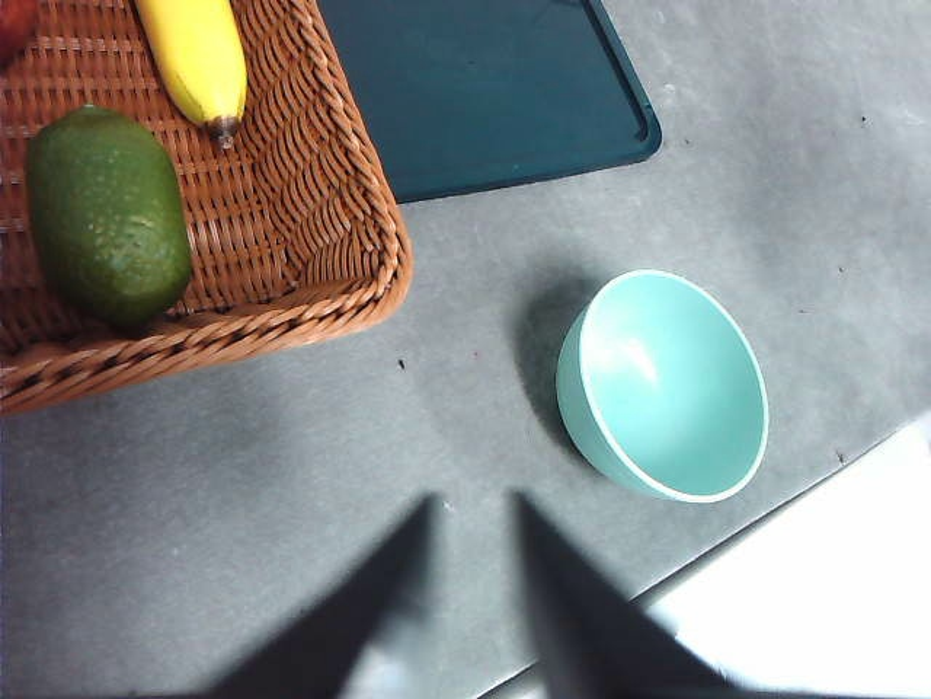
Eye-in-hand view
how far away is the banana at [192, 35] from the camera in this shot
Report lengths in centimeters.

28 cm

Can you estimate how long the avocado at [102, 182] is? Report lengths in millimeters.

83 mm

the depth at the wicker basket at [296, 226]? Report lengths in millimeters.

303 mm

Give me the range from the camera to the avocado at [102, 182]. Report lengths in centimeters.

23 cm

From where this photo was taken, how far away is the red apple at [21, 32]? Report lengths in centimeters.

25 cm

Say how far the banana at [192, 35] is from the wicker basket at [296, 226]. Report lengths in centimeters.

9 cm

